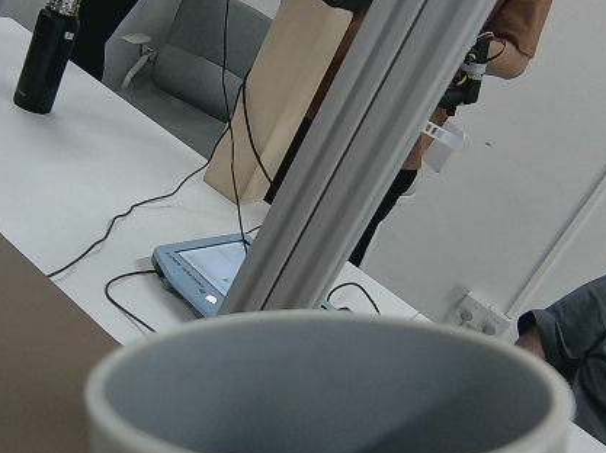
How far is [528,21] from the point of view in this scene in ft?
4.940

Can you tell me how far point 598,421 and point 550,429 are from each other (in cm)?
124.0

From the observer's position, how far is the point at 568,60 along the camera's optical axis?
214.8cm

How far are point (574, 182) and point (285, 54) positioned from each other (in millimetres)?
1384

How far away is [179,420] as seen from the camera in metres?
0.150

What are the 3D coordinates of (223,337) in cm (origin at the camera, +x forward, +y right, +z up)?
(15.5, -1.8, -2.6)

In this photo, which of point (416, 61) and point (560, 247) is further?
point (560, 247)

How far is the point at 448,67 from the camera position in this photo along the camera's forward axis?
40.8cm

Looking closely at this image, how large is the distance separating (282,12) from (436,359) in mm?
1074

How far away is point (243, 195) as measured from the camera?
1.242m

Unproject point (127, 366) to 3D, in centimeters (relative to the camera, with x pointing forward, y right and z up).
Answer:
(13.6, -3.6, -2.9)

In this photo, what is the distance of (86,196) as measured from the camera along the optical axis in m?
1.021

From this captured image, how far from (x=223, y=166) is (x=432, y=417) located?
1.112 metres

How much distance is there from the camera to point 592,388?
4.077ft

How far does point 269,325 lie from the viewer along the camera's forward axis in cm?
16.0

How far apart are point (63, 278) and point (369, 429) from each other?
73.5cm

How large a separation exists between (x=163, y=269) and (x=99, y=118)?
53.3 cm

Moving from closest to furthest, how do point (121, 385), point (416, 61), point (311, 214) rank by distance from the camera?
point (121, 385), point (416, 61), point (311, 214)

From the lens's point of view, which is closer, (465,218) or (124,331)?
(124,331)

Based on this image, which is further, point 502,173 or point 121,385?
point 502,173

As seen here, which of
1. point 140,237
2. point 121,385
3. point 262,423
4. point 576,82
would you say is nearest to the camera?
point 121,385

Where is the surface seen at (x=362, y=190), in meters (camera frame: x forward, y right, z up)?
(0.444, 0.039, 0.023)

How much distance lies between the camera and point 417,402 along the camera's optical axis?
0.159 metres
